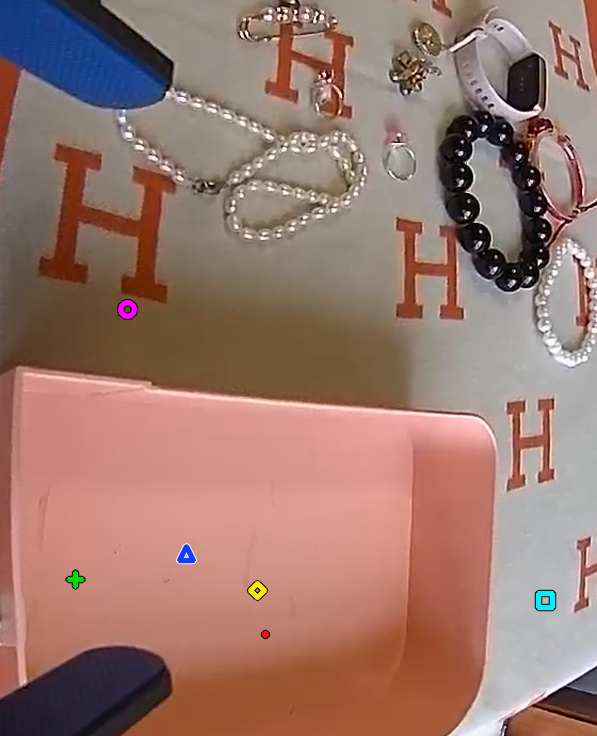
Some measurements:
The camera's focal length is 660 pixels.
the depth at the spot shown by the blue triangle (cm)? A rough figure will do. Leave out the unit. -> 21
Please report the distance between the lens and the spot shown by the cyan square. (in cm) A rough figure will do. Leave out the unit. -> 33
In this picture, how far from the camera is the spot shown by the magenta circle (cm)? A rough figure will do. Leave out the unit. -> 21
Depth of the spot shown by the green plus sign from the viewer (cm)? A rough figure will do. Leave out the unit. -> 19
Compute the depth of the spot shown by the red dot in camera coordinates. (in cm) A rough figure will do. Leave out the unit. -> 23
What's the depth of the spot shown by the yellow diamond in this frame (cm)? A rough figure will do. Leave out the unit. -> 23
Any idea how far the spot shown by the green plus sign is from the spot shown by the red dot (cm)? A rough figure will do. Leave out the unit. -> 8
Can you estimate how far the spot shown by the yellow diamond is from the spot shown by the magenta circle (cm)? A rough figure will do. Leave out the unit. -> 11
